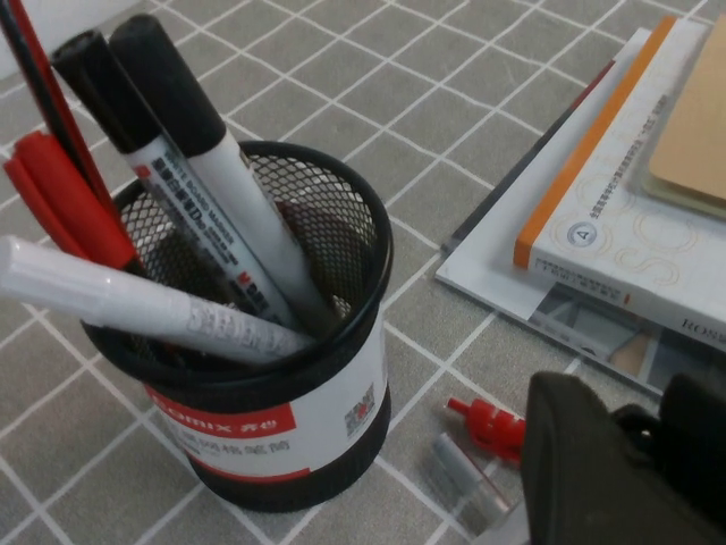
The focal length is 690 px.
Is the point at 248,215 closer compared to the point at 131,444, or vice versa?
the point at 248,215

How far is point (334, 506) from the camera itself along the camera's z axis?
0.250 metres

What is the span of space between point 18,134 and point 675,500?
1.324 feet

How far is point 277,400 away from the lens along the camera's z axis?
0.614ft

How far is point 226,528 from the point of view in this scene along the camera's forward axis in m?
0.248

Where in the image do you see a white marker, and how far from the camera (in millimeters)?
(137,300), 178 millimeters

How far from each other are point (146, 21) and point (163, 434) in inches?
6.28

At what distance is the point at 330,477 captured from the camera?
9.44 inches

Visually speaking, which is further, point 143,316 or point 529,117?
point 529,117

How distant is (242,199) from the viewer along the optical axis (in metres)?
0.213

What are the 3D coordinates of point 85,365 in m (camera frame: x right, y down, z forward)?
(-0.115, 0.036, 0.294)

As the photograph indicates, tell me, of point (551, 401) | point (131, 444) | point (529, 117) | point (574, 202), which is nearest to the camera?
point (551, 401)

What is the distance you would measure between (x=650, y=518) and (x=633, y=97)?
1.034 ft

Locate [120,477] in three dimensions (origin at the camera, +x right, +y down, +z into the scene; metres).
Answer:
(-0.089, 0.074, 0.262)

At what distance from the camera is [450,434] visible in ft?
0.862

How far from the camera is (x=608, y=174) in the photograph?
1.021ft

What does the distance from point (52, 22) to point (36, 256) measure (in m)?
0.341

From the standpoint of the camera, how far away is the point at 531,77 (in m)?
0.390

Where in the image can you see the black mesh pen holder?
[273,444]

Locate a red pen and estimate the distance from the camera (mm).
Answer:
(490, 426), 254 mm
